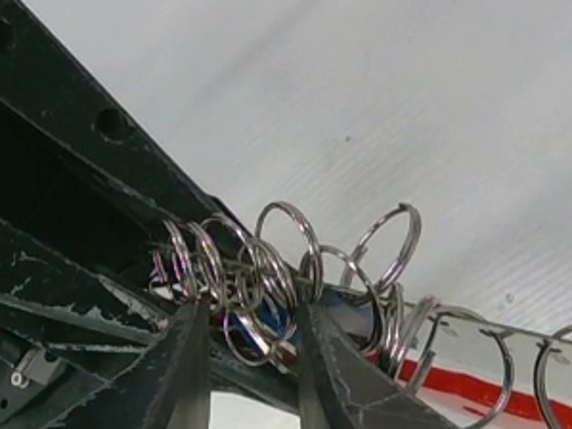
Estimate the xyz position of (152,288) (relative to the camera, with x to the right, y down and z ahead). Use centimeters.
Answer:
(-3.2, 1.8, 18.0)

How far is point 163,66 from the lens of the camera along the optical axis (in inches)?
18.36

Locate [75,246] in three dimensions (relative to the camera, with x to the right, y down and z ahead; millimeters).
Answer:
(-51, 8, 181)

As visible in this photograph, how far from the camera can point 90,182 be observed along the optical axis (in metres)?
0.181

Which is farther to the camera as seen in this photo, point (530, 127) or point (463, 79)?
point (463, 79)

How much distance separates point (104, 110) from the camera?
6.76 inches

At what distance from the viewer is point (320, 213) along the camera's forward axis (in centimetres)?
38.2

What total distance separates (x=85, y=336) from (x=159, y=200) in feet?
0.145

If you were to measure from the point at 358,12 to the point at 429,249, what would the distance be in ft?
0.463

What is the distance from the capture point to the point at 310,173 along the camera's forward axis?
392 mm

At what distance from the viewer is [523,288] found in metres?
0.324

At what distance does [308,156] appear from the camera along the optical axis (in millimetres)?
396

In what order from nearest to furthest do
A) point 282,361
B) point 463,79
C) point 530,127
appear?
point 282,361 → point 530,127 → point 463,79

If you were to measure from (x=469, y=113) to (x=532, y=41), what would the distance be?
4.4 centimetres

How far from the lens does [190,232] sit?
0.578 ft

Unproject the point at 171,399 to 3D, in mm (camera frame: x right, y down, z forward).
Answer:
(-14, 23, 93)

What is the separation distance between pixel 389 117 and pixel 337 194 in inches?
1.83

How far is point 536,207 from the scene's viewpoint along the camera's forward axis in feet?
1.089

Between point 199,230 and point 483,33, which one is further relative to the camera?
point 483,33

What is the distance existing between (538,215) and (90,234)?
217mm

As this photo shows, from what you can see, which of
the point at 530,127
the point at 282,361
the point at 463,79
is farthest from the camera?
the point at 463,79

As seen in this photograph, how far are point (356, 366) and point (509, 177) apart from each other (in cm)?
25.4
